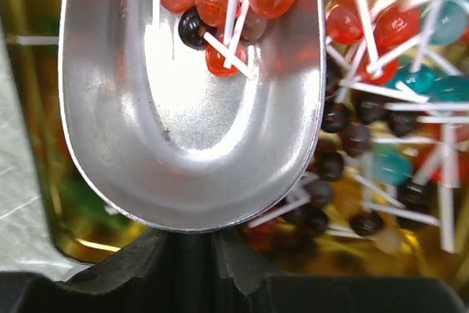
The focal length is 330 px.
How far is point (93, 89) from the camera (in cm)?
10.9
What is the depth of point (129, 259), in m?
0.089
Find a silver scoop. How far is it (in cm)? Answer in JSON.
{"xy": [191, 102], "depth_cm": 12.4}
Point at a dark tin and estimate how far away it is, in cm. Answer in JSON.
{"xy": [418, 258], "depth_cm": 15.1}
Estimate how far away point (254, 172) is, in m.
0.116
